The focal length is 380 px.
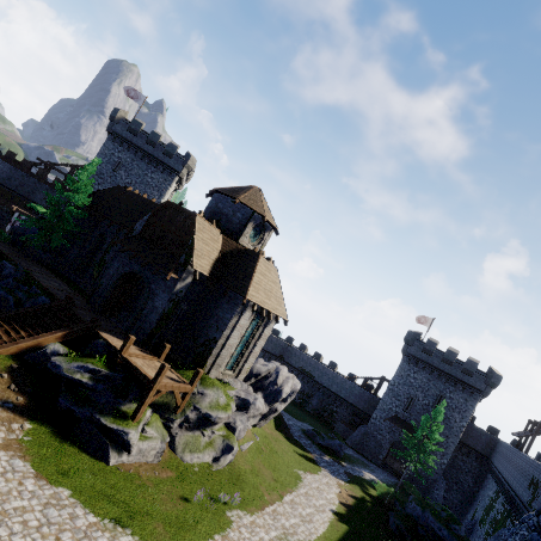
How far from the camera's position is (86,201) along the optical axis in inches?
1288

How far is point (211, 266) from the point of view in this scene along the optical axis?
85.4 feet

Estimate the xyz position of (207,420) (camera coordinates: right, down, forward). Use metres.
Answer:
(-3.74, 8.98, 22.52)

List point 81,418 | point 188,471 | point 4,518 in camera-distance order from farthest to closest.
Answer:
point 188,471 → point 81,418 → point 4,518

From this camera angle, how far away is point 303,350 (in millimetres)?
63810

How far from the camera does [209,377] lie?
2402cm

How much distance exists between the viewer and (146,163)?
5152 cm

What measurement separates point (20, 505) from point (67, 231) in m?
24.5

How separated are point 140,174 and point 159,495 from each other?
42639 mm

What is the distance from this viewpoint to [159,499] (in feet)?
56.6

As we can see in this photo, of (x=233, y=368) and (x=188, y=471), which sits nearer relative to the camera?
(x=188, y=471)

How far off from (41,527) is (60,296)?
596 inches

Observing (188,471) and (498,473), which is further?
(498,473)

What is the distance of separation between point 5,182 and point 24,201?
9.57 feet

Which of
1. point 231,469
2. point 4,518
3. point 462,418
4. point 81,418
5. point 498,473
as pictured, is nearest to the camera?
point 4,518

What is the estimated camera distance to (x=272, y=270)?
29281mm

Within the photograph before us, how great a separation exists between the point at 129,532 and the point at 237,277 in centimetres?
1528

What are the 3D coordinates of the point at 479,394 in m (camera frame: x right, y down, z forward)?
(25.22, 15.04, 45.09)

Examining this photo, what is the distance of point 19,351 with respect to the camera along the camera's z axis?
19.3 m

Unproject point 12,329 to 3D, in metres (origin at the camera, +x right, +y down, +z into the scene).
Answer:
(-13.88, 3.19, 20.80)

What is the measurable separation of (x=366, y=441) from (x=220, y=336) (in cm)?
3323

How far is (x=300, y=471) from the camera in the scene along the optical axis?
30.1 metres

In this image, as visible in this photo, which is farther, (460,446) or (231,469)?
(460,446)
